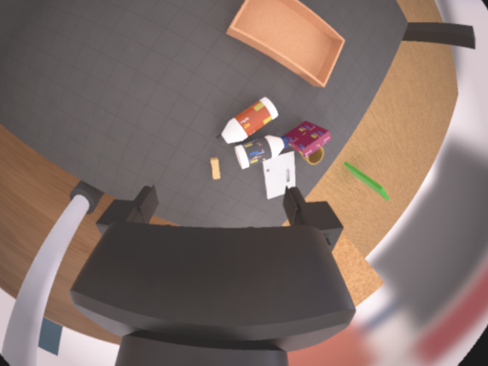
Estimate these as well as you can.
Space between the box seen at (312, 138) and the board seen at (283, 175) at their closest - 2.4 centimetres
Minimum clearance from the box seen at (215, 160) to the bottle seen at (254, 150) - 4.6 centimetres
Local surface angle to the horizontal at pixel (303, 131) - 90°
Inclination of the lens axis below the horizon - 56°
